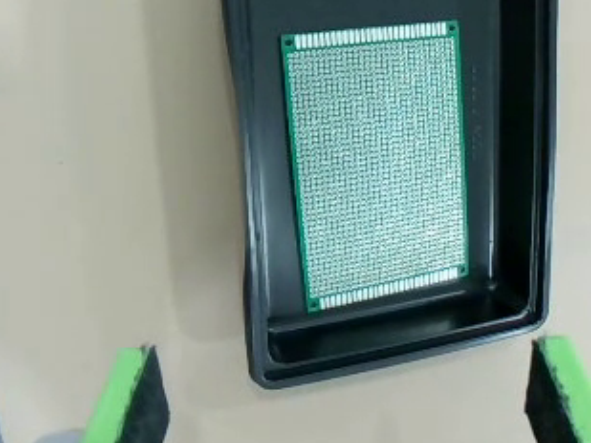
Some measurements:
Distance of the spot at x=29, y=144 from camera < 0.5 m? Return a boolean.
True
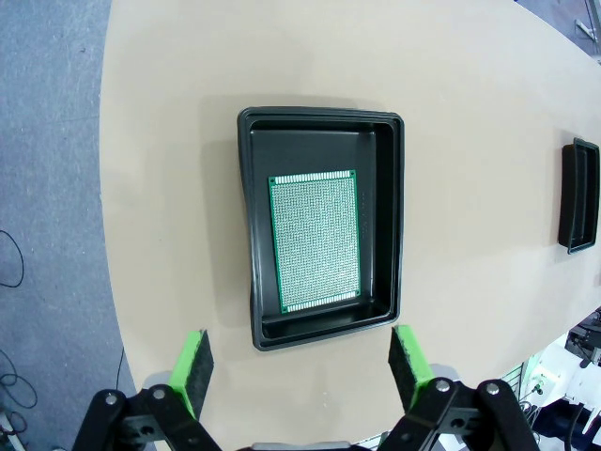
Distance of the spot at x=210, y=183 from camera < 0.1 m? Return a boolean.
False
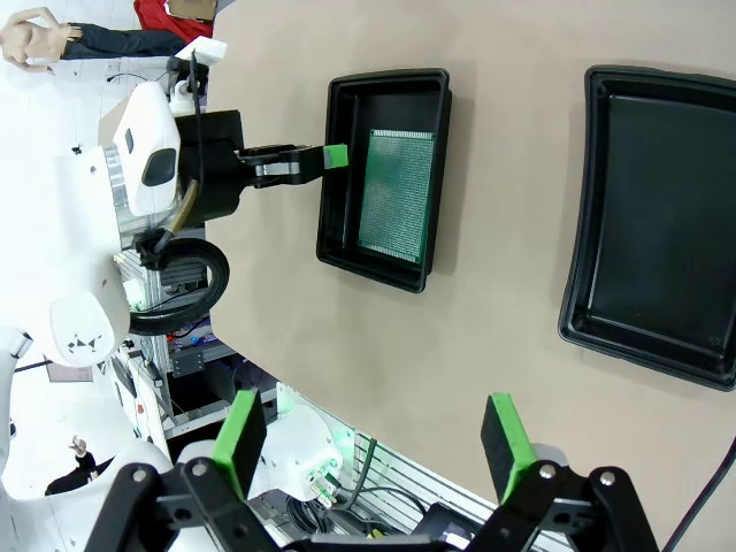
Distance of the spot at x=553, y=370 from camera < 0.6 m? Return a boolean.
True
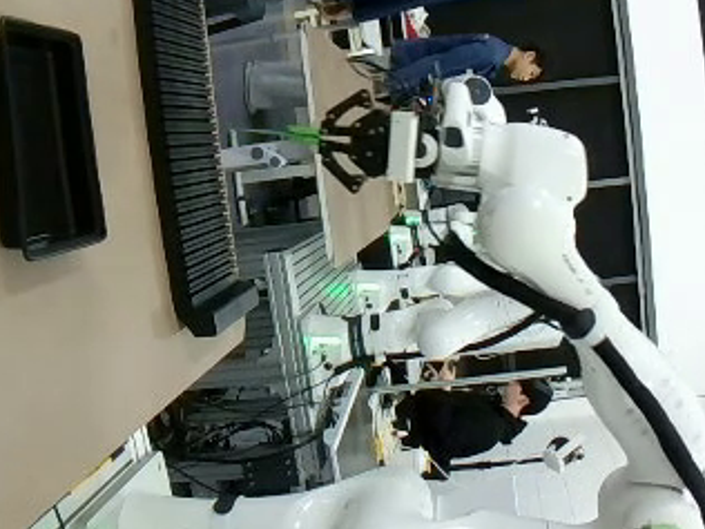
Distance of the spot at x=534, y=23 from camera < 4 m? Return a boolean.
False
